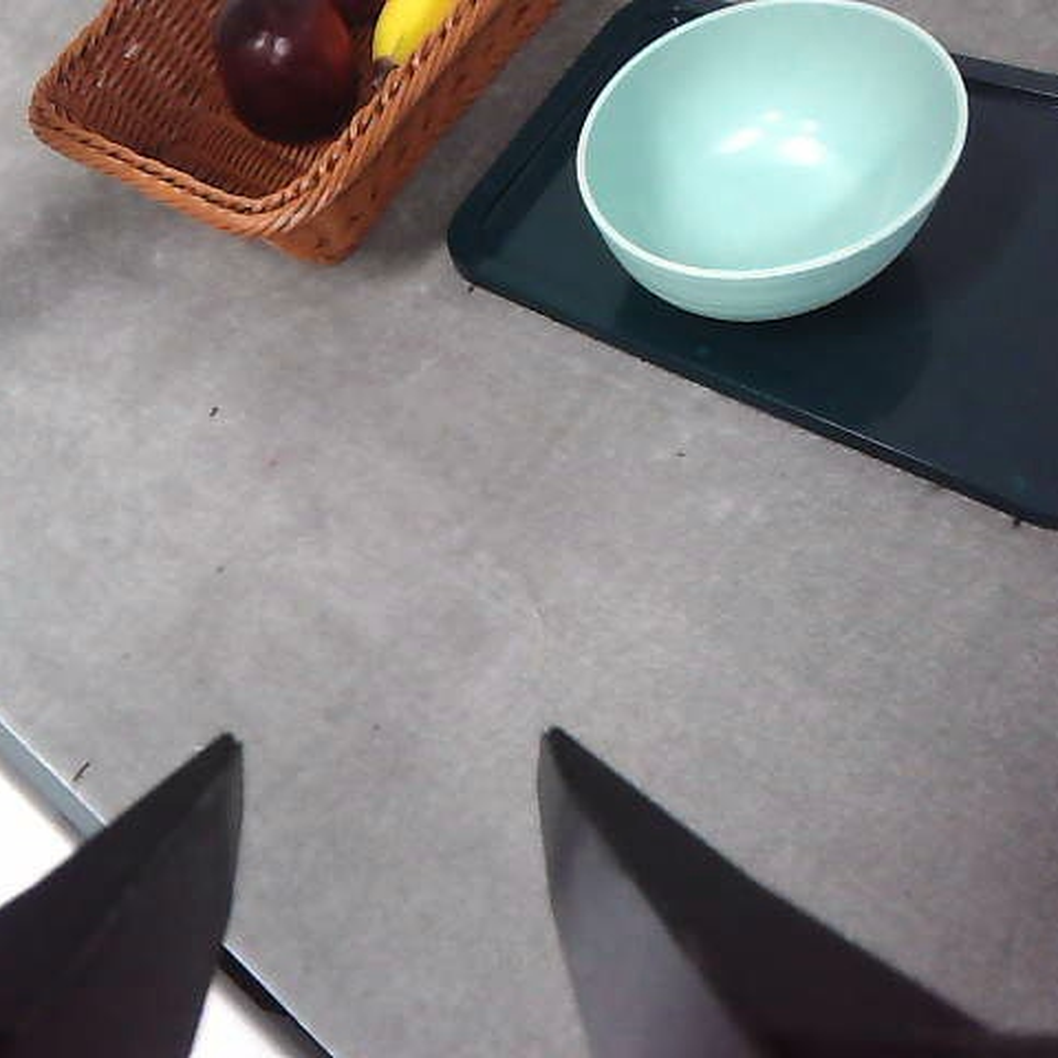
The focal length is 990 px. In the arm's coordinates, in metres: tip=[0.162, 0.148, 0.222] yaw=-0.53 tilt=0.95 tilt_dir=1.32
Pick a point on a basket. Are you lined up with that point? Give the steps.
Basket: at (195, 153)
Going straight down, the gripper lands at: (639, 963)
Gap right in the picture ≈ -0.170 m
Gap up in the picture ≈ 0.378 m
Picture right, in the arm's axes = (cos(yaw), sin(yaw)) = (cos(-0.53), sin(-0.53)) = (0.863, -0.506)
Picture up, in the arm's axes = (-sin(yaw), cos(yaw)) = (0.506, 0.863)
Move = gap right × picture right + gap up × picture up = -0.170 × (0.863, -0.506) + 0.378 × (0.506, 0.863) = (0.045, 0.412) m
Goal = tip + move = (0.162, 0.148) + (0.045, 0.412) = (0.207, 0.560) m
Length of the move = √(0.045² + 0.412²) = 0.414 m
Lined up (within 0.02 m)? 0.414 ≥ 0.02, so no
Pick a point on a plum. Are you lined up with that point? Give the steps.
Plum: at (287, 65)
Going straight down, the gripper lands at: (639, 963)
Gap right in the picture ≈ -0.098 m
Gap up in the picture ≈ 0.357 m
Picture right, in the arm's axes = (cos(yaw), sin(yaw)) = (cos(-0.53), sin(-0.53)) = (0.863, -0.506)
Picture up, in the arm's axes = (-sin(yaw), cos(yaw)) = (0.506, 0.863)
Move = gap right × picture right + gap up × picture up = -0.098 × (0.863, -0.506) + 0.357 × (0.506, 0.863) = (0.096, 0.358) m
Goal = tip + move = (0.162, 0.148) + (0.096, 0.358) = (0.258, 0.506) m
Length of the move = √(0.096² + 0.358²) = 0.371 m
Lined up (within 0.02 m)? 0.371 ≥ 0.02, so no
